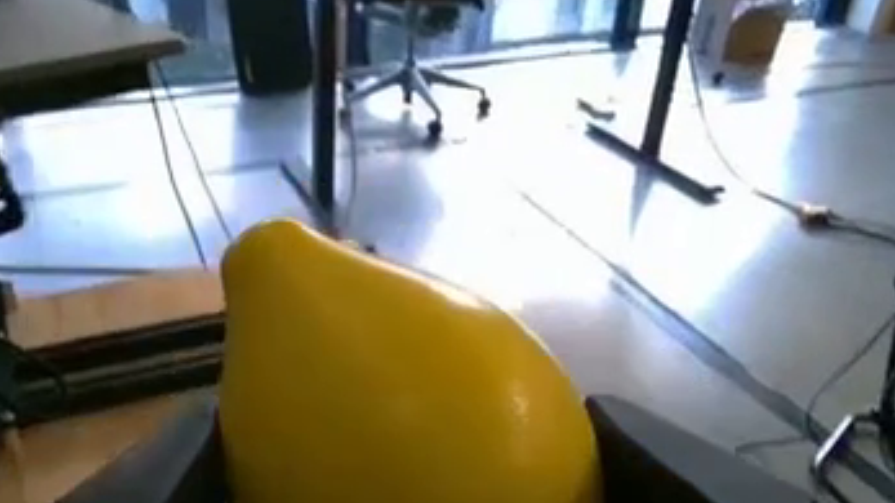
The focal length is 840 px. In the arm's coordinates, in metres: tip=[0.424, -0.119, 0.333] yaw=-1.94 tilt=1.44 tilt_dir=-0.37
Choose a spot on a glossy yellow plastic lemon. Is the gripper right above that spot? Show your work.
Glossy yellow plastic lemon: pixel (411, 447)
Going straight down, the gripper lands at: (423, 430)
Offset right in the image ≈ -0.003 m
Offset up in the image ≈ -0.019 m
Image right, in the arm's axes = (cos(yaw), sin(yaw)) = (cos(-1.94), sin(-1.94)) = (-0.361, -0.933)
Image up, in the arm's axes = (-sin(yaw), cos(yaw)) = (0.933, -0.361)
Move = offset right × image right + offset up × image up = -0.003 × (-0.361, -0.933) + (-0.019) × (0.933, -0.361) = (-0.017, 0.010) m
Goal = tip + move = (0.424, -0.119) + (-0.017, 0.010) = (0.407, -0.109) m
Distance to move = √((-0.017)² + 0.010²) = 0.01972 m
Lined up (within 0.02 m)? 0.01972 < 0.02, so yes
